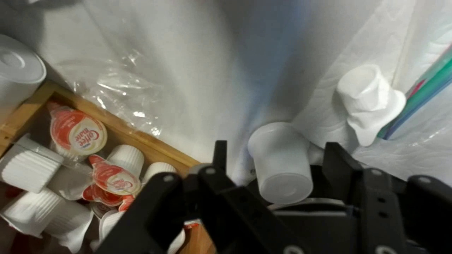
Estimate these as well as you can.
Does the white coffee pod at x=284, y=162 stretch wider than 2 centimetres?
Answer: yes
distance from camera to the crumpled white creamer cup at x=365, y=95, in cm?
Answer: about 15.0 centimetres
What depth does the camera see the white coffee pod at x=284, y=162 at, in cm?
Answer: about 17.3 centimetres
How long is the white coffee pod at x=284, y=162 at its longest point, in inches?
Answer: about 2.4 inches
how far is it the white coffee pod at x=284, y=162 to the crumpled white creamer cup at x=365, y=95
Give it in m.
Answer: about 0.064 metres
